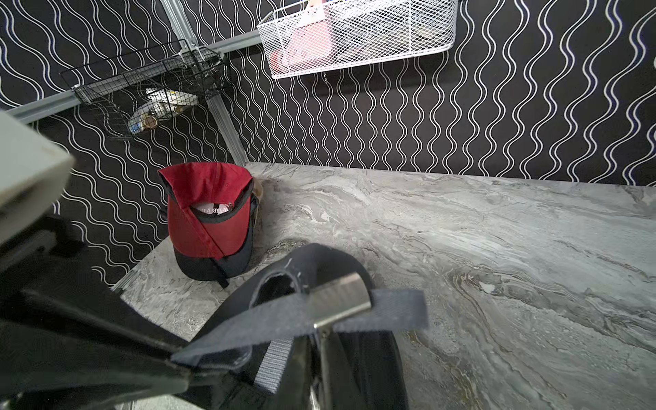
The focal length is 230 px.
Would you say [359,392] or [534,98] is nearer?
[359,392]

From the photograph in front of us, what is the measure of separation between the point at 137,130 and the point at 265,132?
394mm

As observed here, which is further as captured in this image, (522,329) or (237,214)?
(237,214)

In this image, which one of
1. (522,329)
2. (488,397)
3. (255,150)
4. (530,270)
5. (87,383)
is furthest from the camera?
(255,150)

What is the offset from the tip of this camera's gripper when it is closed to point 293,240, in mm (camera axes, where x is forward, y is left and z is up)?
(476, 62, -42)

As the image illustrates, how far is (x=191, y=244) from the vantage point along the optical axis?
0.50 m

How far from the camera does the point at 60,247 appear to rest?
114mm

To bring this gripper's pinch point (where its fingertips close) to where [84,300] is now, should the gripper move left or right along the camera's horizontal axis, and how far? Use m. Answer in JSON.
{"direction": "left", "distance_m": 0.107}

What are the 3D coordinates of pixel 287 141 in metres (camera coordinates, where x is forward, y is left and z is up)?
(0.842, 0.112, 0.201)

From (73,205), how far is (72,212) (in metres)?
0.01

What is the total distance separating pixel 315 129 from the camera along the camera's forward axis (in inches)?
29.82

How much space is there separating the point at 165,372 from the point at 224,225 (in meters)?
0.44

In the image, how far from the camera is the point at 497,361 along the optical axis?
1.036 ft

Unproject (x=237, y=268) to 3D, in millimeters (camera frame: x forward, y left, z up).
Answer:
(529, 186, -145)

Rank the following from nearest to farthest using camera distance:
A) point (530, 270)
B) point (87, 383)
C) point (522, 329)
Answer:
point (87, 383), point (522, 329), point (530, 270)

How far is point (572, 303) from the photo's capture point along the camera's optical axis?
13.68 inches

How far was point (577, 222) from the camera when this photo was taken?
1.456ft

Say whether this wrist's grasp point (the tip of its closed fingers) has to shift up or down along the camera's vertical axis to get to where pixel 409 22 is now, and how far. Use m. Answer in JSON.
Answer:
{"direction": "up", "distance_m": 0.353}

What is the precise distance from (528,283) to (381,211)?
294mm

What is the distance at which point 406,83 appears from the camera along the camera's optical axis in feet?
1.88

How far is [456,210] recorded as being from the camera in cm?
53.1

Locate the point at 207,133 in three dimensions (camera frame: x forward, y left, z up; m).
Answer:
(0.874, 0.422, 0.240)

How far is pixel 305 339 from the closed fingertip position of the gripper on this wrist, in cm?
1.7

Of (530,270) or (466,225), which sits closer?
(530,270)

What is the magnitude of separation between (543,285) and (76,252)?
56.6 centimetres

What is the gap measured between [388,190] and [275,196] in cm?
34.6

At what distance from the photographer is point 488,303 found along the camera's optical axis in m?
0.37
